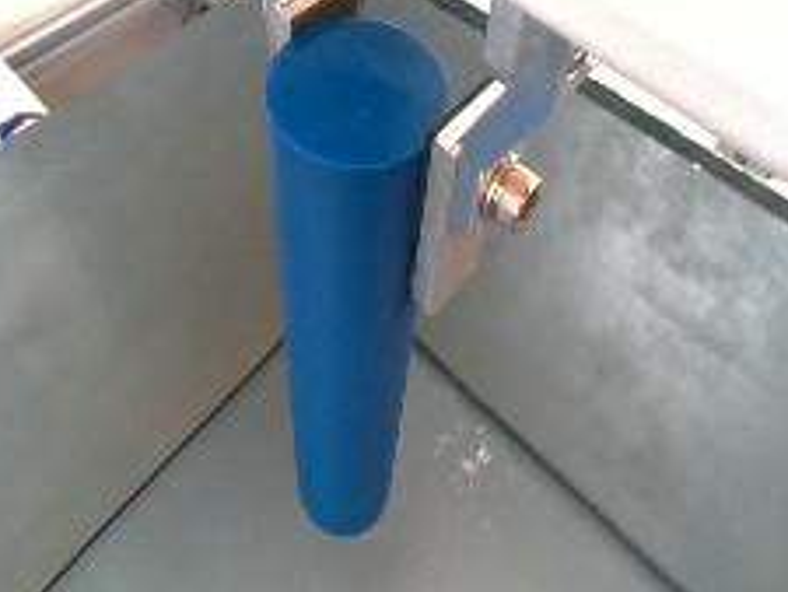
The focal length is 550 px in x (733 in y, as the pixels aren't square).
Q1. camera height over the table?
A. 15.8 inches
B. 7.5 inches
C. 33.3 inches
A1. A

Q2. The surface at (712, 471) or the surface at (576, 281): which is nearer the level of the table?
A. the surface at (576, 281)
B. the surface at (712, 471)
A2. B

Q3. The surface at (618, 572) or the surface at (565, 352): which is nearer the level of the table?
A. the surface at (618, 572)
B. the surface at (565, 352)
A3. A

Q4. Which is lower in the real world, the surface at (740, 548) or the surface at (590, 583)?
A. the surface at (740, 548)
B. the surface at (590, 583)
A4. B

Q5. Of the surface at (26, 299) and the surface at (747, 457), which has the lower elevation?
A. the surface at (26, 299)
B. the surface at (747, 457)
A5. B

